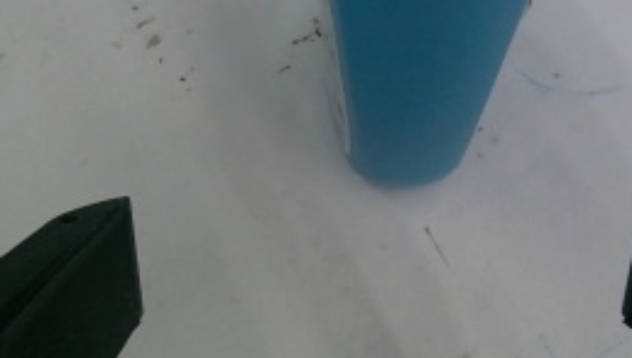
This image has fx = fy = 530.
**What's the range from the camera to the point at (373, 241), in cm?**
18.9

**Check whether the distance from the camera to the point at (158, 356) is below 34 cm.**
yes

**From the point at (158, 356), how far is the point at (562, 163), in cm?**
15.9

